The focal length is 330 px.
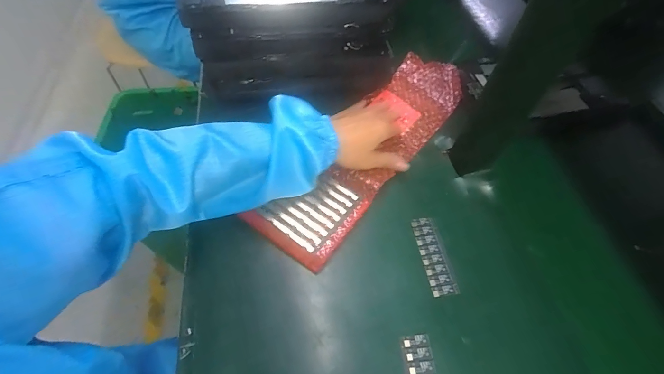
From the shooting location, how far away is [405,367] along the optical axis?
31.5 centimetres

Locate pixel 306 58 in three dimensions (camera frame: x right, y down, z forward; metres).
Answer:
(-0.033, -0.165, 0.423)

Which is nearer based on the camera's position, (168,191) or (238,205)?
(168,191)

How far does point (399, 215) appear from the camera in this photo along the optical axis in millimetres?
404

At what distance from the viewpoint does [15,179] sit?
0.710 ft

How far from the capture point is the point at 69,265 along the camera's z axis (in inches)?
8.46

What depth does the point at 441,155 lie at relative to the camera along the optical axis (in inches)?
17.97

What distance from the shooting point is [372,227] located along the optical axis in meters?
0.395

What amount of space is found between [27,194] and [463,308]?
1.266 ft

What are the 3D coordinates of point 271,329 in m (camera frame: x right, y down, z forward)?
(-0.060, 0.142, 0.327)

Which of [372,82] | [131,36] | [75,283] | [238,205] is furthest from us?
[131,36]

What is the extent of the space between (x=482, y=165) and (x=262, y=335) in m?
0.342

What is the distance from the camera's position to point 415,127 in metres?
0.482

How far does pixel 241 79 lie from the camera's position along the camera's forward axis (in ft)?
1.382

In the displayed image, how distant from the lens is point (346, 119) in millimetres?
400

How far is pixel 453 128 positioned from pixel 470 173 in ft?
0.259

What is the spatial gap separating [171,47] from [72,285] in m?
0.863

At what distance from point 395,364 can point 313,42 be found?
1.233 ft

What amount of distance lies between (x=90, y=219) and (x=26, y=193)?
3.9cm

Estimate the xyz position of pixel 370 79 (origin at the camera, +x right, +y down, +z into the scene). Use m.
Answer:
(0.055, -0.154, 0.469)

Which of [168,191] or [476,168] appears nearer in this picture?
[168,191]

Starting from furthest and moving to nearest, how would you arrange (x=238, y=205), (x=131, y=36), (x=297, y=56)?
(x=131, y=36) → (x=297, y=56) → (x=238, y=205)

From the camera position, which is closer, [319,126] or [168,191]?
[168,191]
